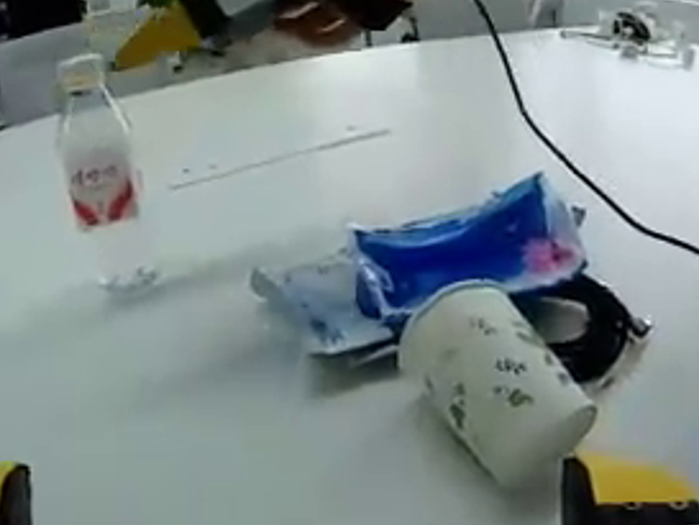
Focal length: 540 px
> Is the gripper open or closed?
The gripper appears to be open, with its fingers far apart.
> What's the spatial distance between the blue packet at x=464, y=247 and the spot at x=556, y=21?
2553 mm
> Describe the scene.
A white table holds a clear plastic bottle with a red and white label, a blue packet with a pink spot, and a patterned paper cup tipped at an angle. A coiled black cable lies behind the cup, and another black cable runs across the right side of the table. Yellow and black gripper parts show at the bottom corners, and more equipment is visible in the background.
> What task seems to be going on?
The gripper seems to be approaching the items on the table, perhaps to pick one up or clear them away.
> depth from camera for the spot at x=556, y=21
2367 mm
